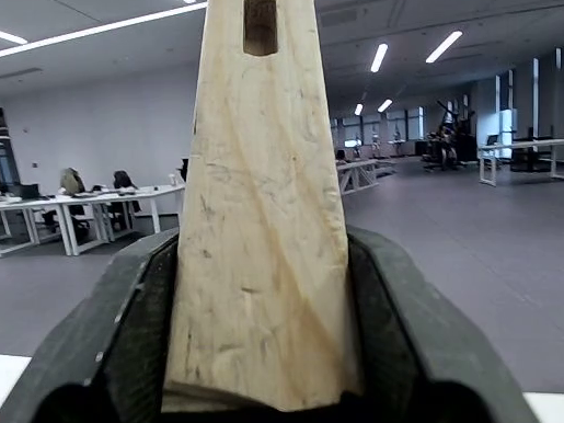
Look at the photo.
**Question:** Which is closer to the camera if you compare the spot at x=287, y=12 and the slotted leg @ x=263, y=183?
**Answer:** slotted leg @ x=263, y=183

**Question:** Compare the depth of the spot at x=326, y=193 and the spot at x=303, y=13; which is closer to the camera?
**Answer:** spot at x=326, y=193

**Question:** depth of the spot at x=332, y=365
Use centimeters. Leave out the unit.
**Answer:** 6.8

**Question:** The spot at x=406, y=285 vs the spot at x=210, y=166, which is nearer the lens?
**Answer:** spot at x=406, y=285

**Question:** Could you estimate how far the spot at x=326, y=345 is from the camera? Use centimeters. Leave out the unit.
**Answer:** 6.9

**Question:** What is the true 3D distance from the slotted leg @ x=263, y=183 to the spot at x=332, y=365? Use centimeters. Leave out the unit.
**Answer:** 4.3

